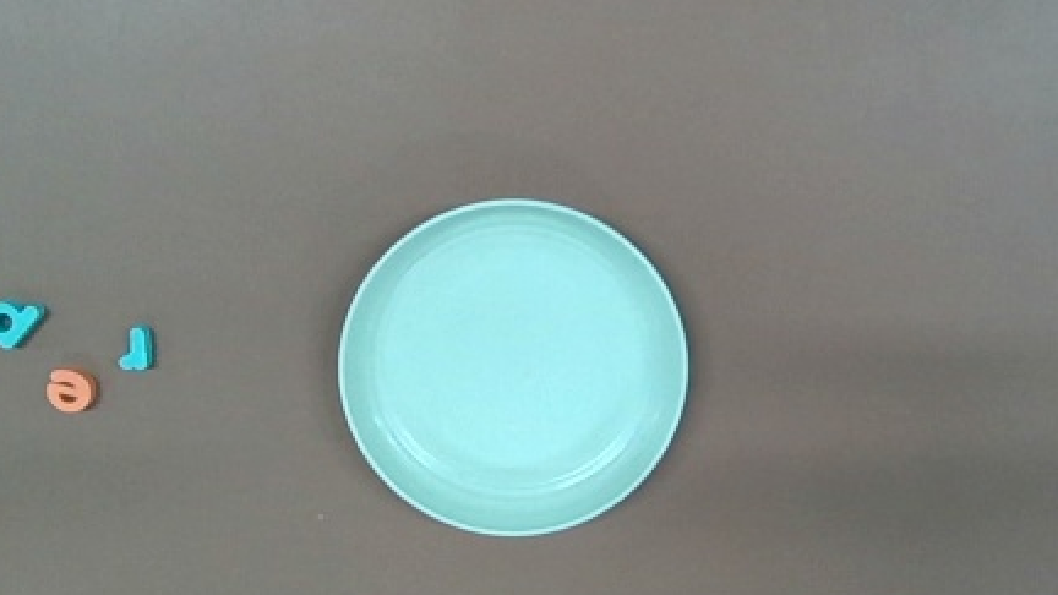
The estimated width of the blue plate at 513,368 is 19.9cm.
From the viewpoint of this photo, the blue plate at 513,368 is 56.3cm away.
